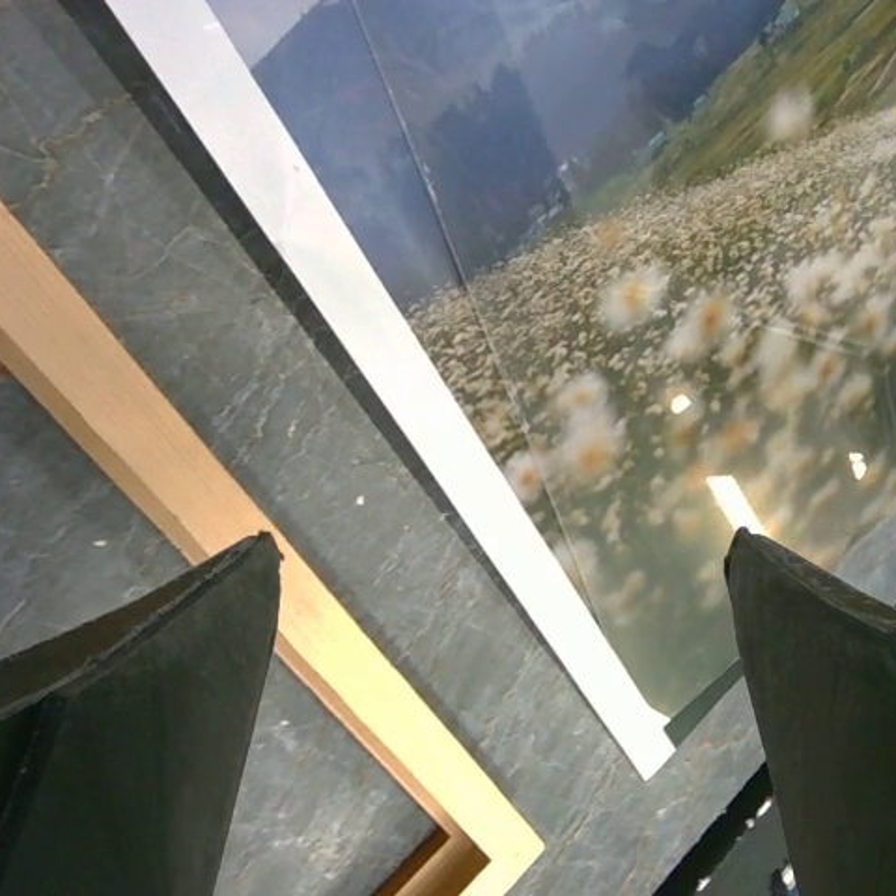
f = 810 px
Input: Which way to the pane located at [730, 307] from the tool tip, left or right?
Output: right
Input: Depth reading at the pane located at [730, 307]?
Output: 26.0 centimetres
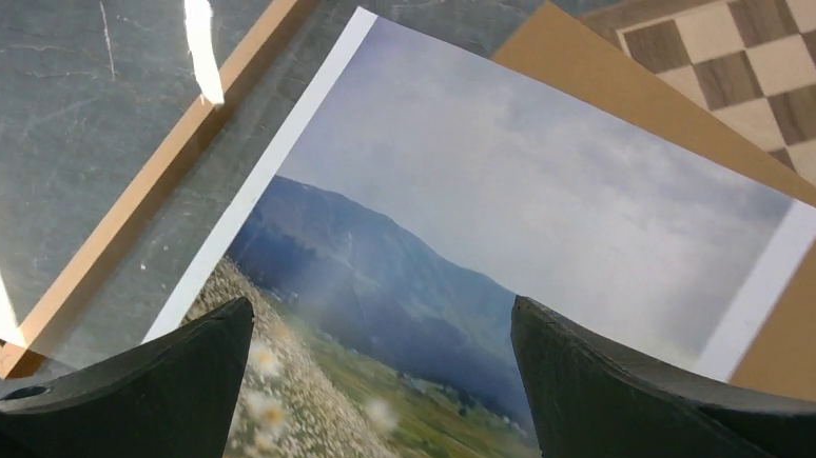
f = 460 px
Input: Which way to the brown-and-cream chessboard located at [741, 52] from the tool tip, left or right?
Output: right
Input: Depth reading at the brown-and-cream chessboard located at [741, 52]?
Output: 25.8 centimetres
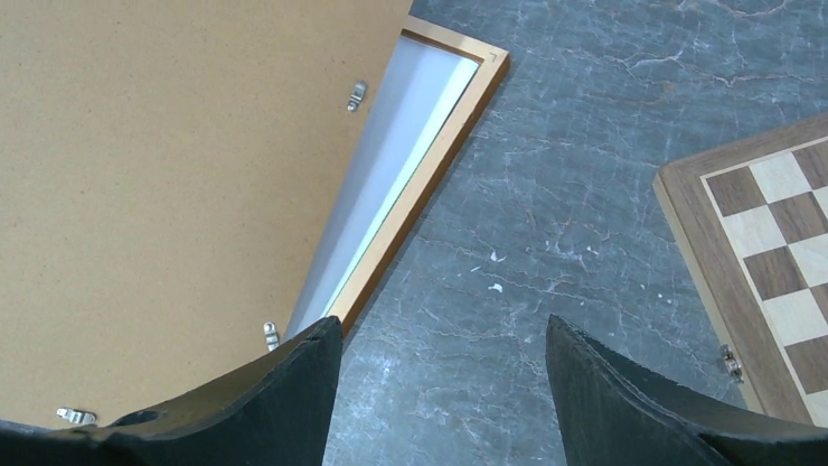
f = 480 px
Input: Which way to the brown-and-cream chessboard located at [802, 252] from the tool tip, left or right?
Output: right
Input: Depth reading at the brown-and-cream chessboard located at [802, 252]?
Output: 31.6 centimetres
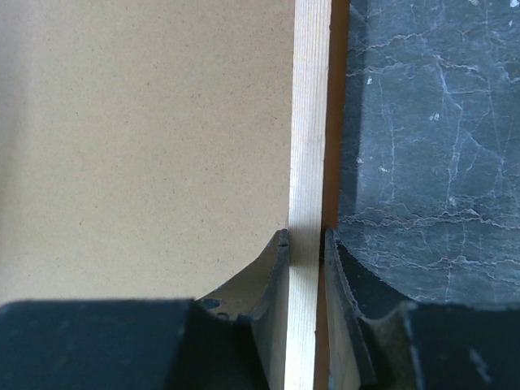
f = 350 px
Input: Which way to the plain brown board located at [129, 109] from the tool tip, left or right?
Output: left
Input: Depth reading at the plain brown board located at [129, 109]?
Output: 18.7 centimetres
